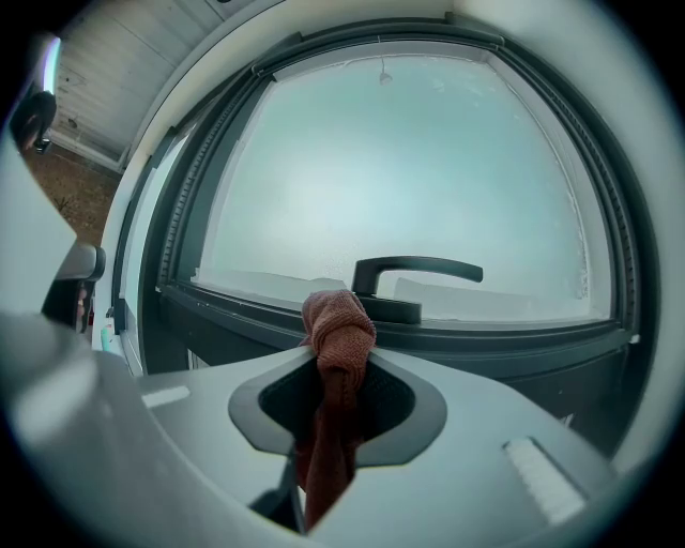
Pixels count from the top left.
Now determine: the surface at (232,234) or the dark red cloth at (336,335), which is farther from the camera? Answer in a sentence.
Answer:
For the surface at (232,234) versus the dark red cloth at (336,335), the deeper object is the surface at (232,234).
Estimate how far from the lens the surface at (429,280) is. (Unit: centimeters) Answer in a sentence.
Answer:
Seen from the camera, the surface at (429,280) lies at a depth of 17.6 cm.
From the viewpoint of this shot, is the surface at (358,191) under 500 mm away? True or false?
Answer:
true
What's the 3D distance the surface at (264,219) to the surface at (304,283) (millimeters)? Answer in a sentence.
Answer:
The distance from the surface at (264,219) to the surface at (304,283) is 141 mm.
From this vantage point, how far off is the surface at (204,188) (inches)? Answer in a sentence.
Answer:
The estimated depth of the surface at (204,188) from the camera is 11.4 in.
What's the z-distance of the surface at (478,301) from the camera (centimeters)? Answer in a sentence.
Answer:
Seen from the camera, the surface at (478,301) lies at a depth of 15.7 cm.
